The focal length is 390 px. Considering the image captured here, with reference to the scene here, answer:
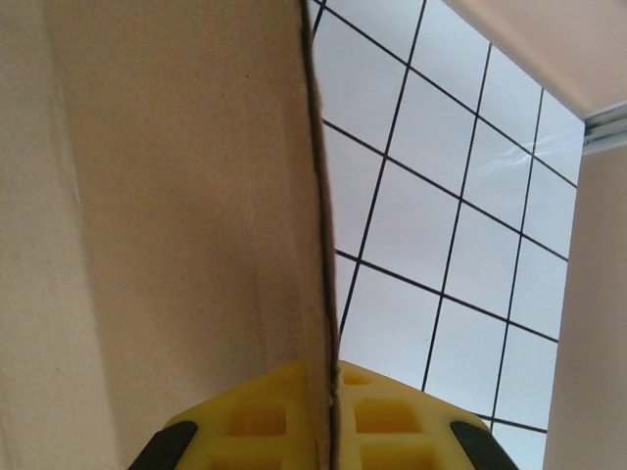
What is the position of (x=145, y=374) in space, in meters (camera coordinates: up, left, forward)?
(-0.073, 0.090, 0.207)

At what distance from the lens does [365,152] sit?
1.119 feet

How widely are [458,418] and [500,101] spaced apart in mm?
458

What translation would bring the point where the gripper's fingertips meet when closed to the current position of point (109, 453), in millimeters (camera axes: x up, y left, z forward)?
(-82, 113, 115)

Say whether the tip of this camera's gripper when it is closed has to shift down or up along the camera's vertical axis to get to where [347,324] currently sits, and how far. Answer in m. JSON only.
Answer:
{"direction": "down", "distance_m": 0.035}

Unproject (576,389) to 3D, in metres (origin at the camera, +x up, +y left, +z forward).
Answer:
(-0.175, -0.307, 0.446)

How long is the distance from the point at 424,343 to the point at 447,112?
9.13 inches

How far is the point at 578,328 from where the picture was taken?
46.6cm

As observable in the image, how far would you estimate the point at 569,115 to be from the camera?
1.649 feet

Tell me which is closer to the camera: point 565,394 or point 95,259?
point 95,259

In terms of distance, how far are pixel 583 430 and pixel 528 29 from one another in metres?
0.464

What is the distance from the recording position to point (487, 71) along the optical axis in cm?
43.1

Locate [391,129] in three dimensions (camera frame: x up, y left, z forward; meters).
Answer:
(0.101, -0.072, 0.357)

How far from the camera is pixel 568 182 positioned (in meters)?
0.488

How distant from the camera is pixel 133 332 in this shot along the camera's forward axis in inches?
8.08

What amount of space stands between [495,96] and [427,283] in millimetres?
237

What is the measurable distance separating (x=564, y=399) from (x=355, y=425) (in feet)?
1.624

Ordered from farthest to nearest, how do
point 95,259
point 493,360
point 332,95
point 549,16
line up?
point 549,16
point 493,360
point 332,95
point 95,259

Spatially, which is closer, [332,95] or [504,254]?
[332,95]

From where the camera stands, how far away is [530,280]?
0.433 meters

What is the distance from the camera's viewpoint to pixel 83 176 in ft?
0.661

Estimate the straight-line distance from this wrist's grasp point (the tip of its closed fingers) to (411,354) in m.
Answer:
0.275

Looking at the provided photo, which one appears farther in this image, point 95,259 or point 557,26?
point 557,26

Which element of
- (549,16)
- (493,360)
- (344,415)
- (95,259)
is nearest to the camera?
(344,415)

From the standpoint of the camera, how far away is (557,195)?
18.66 inches

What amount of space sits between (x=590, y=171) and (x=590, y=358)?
26.7 cm

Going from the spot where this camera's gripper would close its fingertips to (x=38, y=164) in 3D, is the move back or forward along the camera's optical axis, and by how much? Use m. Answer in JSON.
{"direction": "forward", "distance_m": 0.106}
